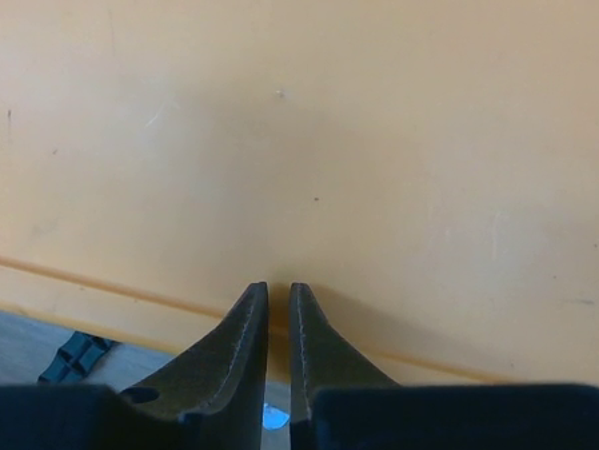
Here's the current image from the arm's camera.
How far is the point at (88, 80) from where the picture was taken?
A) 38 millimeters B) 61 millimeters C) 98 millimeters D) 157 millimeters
D)
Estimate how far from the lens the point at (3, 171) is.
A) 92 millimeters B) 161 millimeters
B)
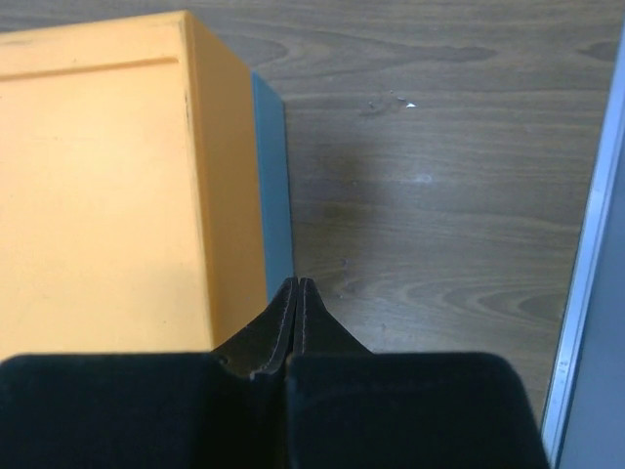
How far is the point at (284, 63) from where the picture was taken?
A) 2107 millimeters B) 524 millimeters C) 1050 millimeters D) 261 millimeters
D)
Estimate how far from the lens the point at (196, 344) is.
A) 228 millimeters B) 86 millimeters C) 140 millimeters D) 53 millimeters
C)
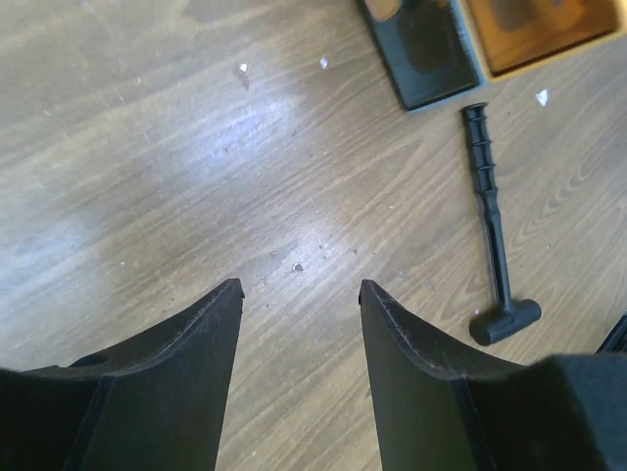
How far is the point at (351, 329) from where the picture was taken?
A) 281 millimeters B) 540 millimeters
A)
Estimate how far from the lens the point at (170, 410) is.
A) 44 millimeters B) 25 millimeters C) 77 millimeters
C)
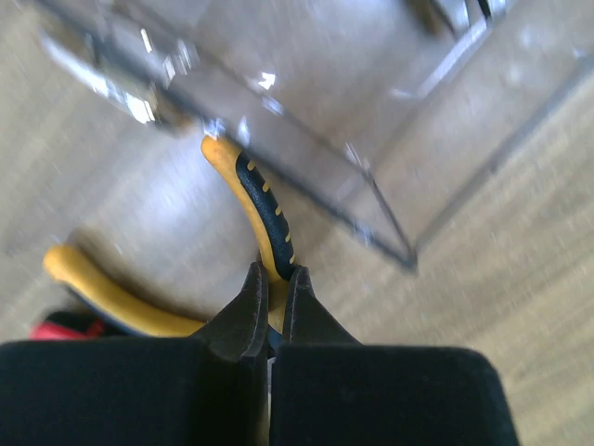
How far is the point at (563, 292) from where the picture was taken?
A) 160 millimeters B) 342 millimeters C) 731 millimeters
A)
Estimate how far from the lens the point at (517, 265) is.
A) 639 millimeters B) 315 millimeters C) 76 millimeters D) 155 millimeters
D)
